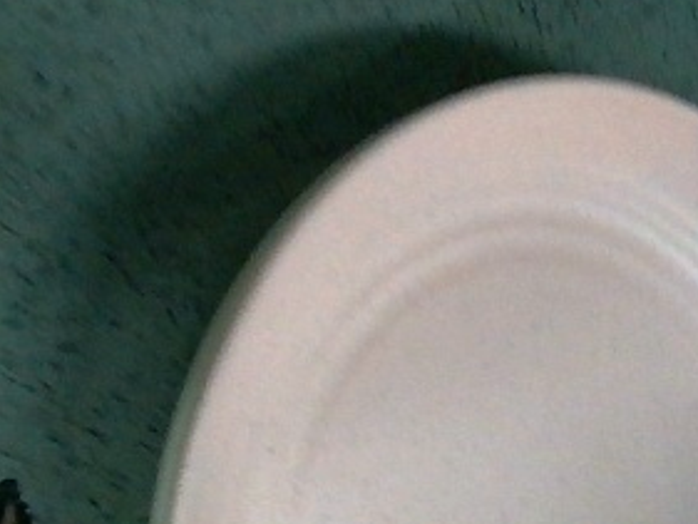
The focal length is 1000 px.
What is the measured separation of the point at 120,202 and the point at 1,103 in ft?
0.10

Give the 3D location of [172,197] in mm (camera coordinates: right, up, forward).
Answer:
(-39, 14, 218)

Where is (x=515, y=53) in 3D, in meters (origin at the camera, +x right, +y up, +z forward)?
(0.044, 0.056, 0.273)

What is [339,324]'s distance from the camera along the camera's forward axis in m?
0.21

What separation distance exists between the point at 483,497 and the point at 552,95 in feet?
0.31

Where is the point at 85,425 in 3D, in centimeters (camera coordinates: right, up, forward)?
(-5.4, -3.4, 20.1)

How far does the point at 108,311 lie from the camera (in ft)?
0.68

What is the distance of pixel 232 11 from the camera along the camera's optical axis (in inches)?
9.22

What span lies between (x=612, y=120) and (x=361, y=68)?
61mm

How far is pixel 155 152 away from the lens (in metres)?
0.22

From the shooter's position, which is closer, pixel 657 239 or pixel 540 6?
pixel 657 239

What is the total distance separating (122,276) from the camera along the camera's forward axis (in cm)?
21.0

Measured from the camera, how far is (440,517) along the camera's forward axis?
226mm

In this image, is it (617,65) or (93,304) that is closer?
(93,304)

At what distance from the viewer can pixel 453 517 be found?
22.8 centimetres

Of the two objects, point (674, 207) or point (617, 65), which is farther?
point (617, 65)

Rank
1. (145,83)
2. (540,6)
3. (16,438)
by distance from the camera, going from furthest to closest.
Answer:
(540,6), (145,83), (16,438)

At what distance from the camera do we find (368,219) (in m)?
0.21

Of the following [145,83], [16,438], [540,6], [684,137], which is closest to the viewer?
[16,438]

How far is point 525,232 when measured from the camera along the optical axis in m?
0.24

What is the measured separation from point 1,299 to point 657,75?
0.20 meters
